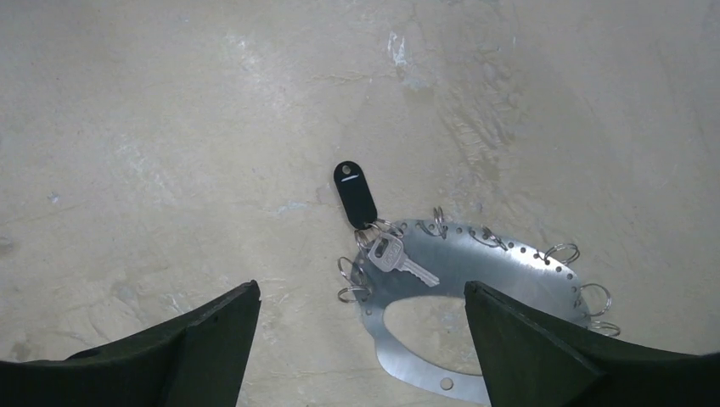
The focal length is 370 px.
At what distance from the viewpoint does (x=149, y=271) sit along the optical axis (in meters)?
0.254

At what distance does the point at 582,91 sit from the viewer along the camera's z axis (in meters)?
0.264

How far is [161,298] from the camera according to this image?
255 millimetres

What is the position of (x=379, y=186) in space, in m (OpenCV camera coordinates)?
(0.009, -0.015, 0.259)

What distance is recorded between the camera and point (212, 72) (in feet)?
0.839

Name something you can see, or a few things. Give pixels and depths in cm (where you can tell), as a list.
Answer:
- flat silvery oval metal keyring (509, 273)
- small silver key (397, 257): 26.0 cm

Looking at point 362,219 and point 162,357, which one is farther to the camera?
point 362,219

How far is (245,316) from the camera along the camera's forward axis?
122mm

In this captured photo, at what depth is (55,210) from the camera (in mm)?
252

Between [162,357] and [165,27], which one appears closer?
[162,357]

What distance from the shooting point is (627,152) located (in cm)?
26.5

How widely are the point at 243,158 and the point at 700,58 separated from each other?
13.32 inches

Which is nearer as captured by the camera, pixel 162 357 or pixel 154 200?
pixel 162 357

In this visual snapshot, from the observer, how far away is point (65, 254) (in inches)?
9.94

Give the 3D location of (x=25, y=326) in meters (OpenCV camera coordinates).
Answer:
(-0.235, 0.082, 0.252)

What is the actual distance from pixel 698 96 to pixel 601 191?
101 millimetres

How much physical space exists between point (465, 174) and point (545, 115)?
72mm

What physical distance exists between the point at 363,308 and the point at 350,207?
0.235 feet
